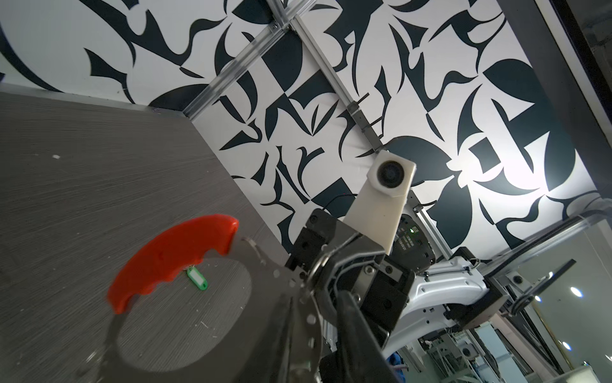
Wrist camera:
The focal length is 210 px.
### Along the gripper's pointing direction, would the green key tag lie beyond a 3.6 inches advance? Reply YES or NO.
YES

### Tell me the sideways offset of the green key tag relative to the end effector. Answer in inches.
About 8.5 inches left, I think.

